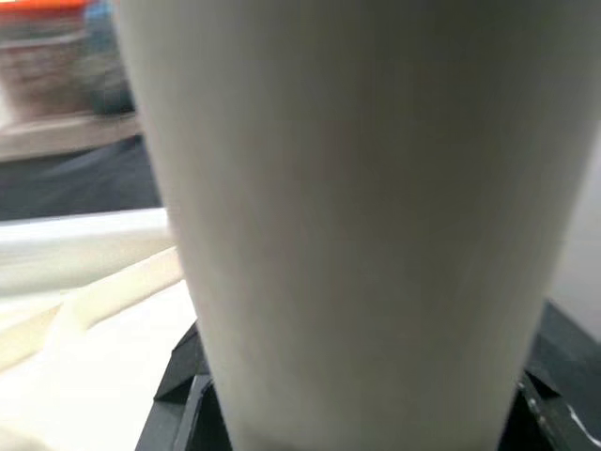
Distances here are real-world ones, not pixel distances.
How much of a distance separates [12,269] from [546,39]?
27.2 cm

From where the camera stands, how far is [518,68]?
36mm

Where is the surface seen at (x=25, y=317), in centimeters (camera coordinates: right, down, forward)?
(-15.1, 5.2, 20.6)

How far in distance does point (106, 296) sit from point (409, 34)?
0.750ft

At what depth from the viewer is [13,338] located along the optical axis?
0.659 feet

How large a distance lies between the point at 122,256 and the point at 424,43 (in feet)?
0.784

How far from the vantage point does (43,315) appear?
0.208 metres

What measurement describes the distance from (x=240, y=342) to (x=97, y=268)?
0.211m

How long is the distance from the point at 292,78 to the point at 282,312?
2.9cm

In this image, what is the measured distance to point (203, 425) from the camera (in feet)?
0.199

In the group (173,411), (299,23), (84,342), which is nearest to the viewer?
(299,23)

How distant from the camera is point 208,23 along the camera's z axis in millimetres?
37

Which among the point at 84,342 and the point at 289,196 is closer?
the point at 289,196

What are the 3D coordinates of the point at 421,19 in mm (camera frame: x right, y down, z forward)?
(11, -18, 34)

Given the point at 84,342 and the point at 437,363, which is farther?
the point at 84,342

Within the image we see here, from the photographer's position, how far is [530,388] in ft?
0.206

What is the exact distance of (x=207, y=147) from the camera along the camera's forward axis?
43 mm

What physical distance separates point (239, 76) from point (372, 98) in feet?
0.044

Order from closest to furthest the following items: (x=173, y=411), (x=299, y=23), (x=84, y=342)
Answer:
1. (x=299, y=23)
2. (x=173, y=411)
3. (x=84, y=342)

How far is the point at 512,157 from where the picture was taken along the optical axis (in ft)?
0.131

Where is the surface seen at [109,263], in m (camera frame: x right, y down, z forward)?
(-0.119, 0.026, 0.234)

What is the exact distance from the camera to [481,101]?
0.036 metres
